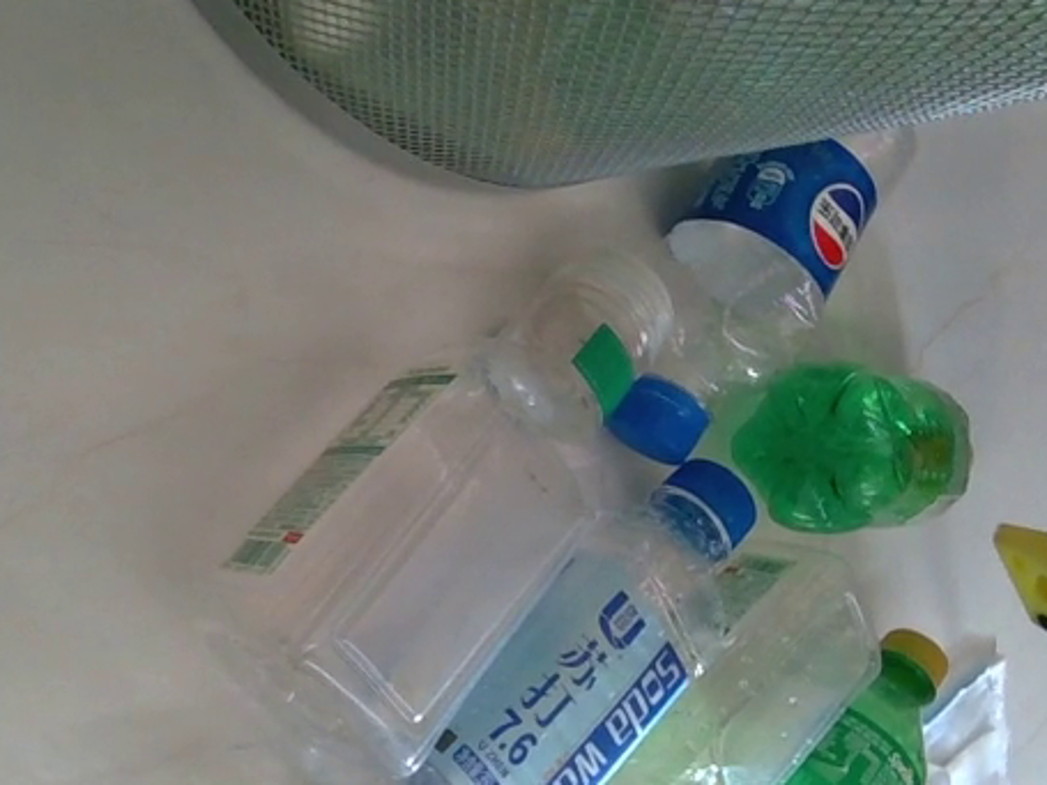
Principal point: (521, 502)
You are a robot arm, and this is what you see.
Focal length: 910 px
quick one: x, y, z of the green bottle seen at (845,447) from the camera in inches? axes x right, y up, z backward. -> (4.3, 0.7, -12.0)
